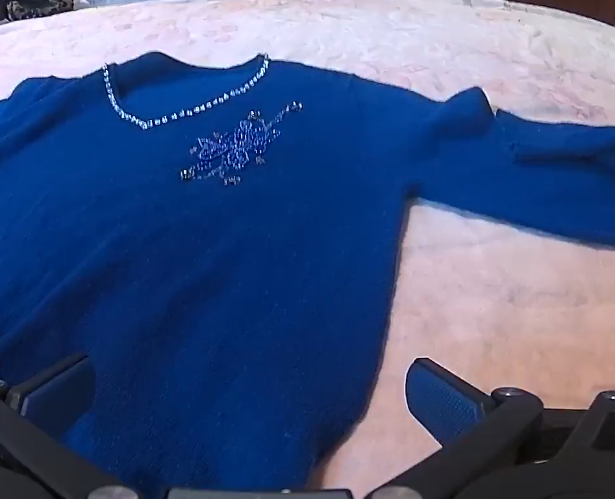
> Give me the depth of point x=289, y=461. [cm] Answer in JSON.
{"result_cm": 16.9}
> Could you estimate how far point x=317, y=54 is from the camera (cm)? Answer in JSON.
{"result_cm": 48.1}
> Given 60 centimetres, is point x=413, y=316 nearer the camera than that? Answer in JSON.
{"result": true}
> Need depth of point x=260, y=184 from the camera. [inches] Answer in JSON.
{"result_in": 11.5}
